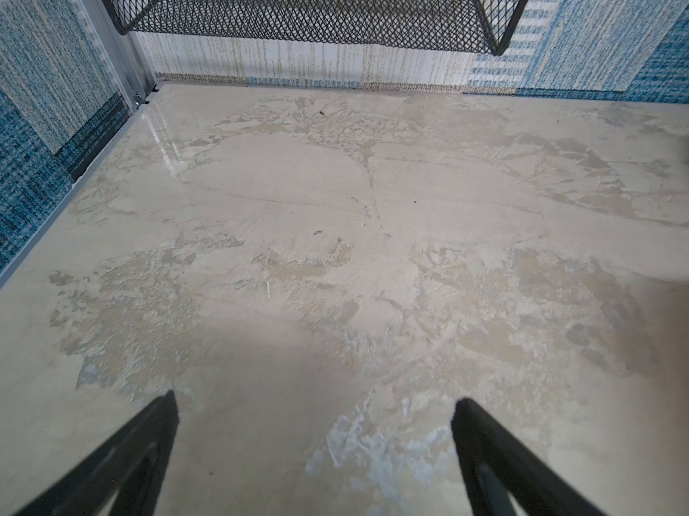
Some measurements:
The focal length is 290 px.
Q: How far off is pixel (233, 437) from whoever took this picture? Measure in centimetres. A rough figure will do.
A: 15 cm
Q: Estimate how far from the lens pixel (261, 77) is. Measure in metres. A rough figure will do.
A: 0.37 m
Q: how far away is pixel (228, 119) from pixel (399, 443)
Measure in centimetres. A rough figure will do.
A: 32 cm
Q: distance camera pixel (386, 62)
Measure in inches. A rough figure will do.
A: 15 in
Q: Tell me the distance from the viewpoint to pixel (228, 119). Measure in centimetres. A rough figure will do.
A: 31 cm
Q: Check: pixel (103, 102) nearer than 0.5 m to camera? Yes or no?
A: yes
